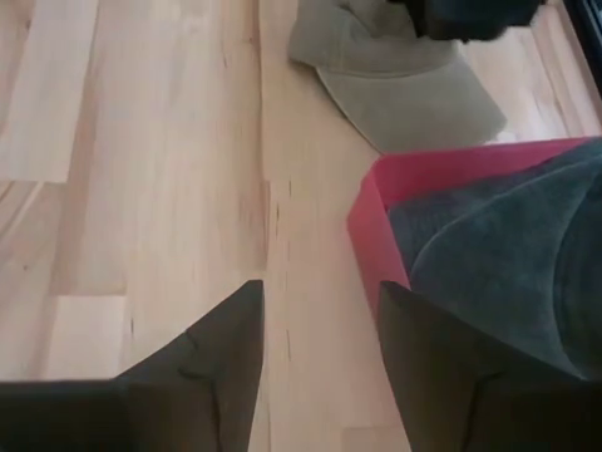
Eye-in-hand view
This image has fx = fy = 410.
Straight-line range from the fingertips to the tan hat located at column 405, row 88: 30.5 cm.
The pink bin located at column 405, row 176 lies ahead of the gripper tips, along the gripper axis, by 18.6 cm.
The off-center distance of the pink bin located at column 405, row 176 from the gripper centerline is 7.2 cm to the right.
